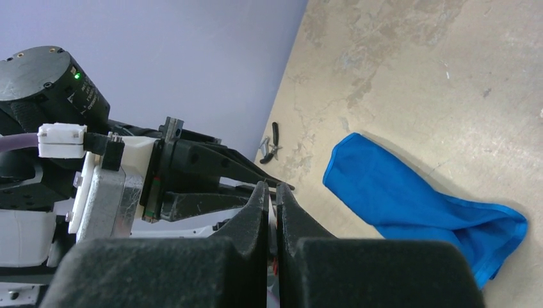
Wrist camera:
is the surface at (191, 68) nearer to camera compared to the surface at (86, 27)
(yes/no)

no

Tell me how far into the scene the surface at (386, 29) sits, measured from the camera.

roughly 42.8 centimeters

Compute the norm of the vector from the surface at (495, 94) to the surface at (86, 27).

roughly 69.6 centimeters

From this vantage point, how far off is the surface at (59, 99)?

roughly 18.2 centimeters

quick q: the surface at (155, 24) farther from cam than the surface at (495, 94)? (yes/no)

yes

